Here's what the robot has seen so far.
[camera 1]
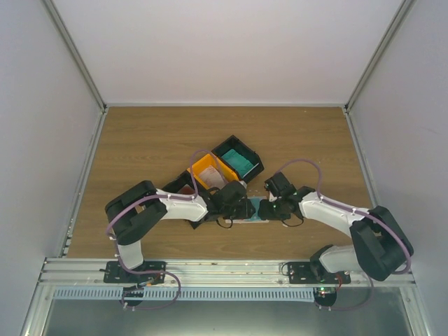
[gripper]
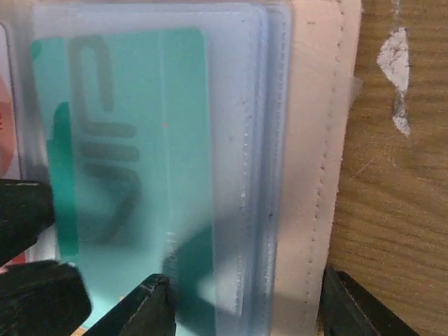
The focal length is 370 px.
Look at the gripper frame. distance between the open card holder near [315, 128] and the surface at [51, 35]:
6.9 centimetres.
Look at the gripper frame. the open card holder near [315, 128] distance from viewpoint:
8.1 centimetres.
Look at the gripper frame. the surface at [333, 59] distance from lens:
7.6 centimetres.
